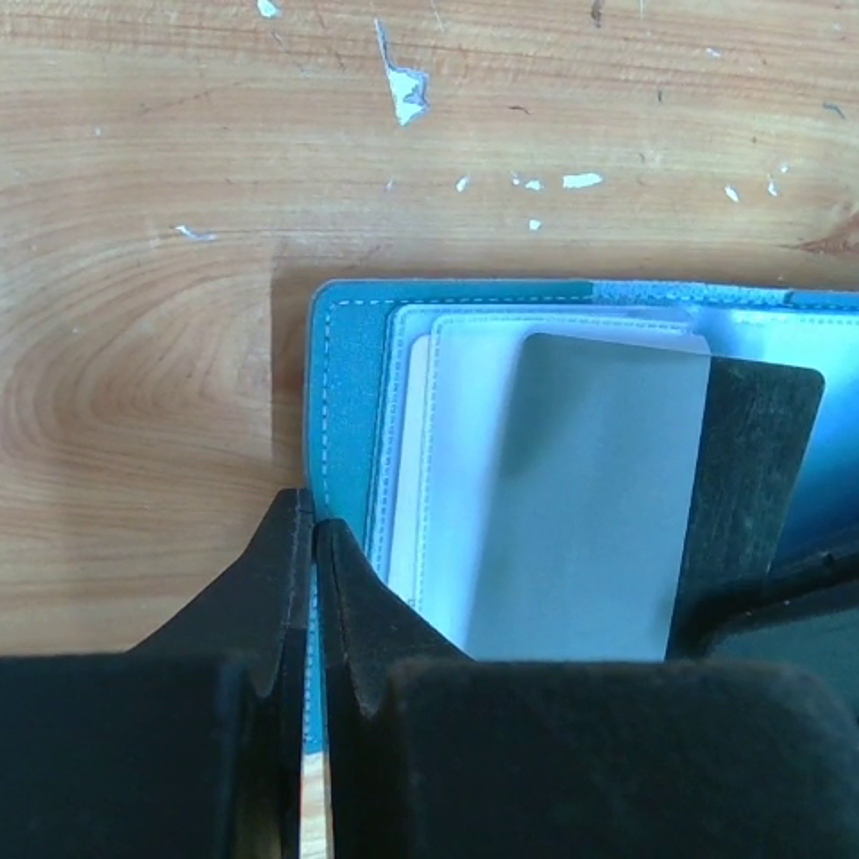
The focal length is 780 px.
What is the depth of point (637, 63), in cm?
15.3
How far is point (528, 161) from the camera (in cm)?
15.2
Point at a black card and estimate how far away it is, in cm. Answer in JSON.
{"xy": [756, 457], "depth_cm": 14.5}
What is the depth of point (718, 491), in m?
0.147
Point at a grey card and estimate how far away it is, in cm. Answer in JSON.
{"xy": [598, 485], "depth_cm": 15.2}
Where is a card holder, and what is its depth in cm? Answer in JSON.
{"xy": [348, 358], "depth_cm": 14.5}
